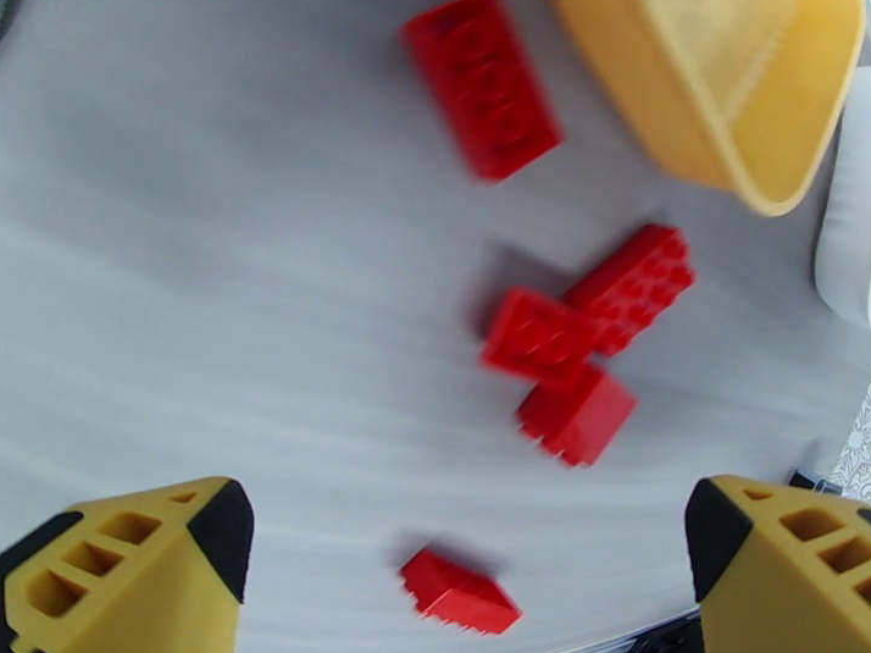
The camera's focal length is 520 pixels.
Operator: In the wrist camera image, does the square red studded brick seen at (539, 341) need to be moved right or left to be at the yellow tray seen at (726, 72)?
Robot: right
Operator: which way does the square red studded brick seen at (539, 341) move in the image to get to the yellow tray seen at (726, 72), up or down?
Robot: up
